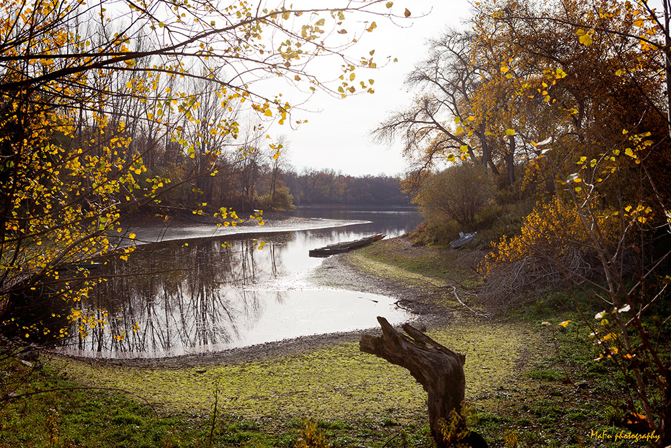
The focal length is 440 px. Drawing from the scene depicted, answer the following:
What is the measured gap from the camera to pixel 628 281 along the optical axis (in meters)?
10.4

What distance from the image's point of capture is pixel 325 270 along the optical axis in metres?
20.3

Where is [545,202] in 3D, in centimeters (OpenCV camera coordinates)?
(721, -74, 1506)

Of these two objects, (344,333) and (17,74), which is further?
(344,333)

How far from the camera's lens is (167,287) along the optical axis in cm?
1572

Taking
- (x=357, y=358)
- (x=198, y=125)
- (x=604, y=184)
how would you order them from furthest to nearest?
(x=604, y=184) → (x=357, y=358) → (x=198, y=125)

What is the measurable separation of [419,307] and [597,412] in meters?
8.38

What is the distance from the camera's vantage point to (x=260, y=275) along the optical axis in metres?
19.2

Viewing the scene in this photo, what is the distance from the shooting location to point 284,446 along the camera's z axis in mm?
4922

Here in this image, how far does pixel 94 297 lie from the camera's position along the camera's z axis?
45.9ft

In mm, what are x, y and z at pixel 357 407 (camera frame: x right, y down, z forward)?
(306, 2566, 6160)

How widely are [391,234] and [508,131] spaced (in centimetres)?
3452

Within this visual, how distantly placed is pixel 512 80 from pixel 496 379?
688 centimetres

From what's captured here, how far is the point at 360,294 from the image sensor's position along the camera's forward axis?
1569 cm

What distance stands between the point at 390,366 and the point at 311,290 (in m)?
8.45

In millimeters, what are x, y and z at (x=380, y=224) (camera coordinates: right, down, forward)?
(5111, 76, 49625)

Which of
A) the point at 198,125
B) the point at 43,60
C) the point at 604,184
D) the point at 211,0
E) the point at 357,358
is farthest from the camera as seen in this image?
the point at 604,184

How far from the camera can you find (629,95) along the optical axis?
9.28m

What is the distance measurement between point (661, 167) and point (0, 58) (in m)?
11.0

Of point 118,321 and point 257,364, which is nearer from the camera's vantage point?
point 257,364

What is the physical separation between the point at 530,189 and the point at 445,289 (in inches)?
332

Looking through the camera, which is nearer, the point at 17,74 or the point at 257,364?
the point at 17,74

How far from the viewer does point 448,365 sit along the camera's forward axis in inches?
185
